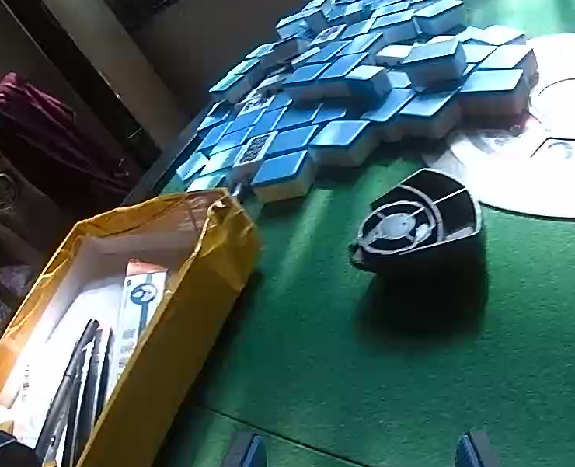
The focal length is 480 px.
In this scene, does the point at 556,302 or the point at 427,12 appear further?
the point at 427,12

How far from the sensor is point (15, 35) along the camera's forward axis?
4.940 feet

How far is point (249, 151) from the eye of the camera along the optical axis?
0.399 m

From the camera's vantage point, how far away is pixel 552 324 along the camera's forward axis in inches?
7.04

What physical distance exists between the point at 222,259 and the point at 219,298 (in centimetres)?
2.2

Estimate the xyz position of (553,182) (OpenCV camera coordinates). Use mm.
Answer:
(144, -34, 234)

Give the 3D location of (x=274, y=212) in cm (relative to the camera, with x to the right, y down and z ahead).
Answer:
(-1.0, -1.6, 35.2)

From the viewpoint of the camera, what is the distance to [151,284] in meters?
0.313

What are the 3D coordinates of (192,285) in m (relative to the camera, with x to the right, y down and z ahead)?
(-0.052, 0.027, 0.256)

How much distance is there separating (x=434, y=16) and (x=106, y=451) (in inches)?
16.31

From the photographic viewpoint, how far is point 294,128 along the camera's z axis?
39.6 cm

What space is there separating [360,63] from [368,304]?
22.6 centimetres

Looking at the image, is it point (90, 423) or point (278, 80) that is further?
point (278, 80)

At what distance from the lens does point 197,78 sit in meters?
1.919

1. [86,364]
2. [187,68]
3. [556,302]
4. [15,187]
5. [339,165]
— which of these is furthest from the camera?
[187,68]

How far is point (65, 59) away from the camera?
1.589 m

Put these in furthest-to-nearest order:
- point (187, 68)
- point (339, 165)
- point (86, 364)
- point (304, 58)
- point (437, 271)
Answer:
point (187, 68) > point (304, 58) > point (339, 165) > point (86, 364) > point (437, 271)

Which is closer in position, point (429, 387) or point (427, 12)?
point (429, 387)

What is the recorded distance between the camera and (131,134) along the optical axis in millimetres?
1796

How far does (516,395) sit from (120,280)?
325 mm

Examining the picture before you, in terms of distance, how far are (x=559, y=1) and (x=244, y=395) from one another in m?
0.479

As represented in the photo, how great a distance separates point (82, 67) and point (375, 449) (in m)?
1.804

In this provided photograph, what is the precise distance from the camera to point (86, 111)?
1719 millimetres
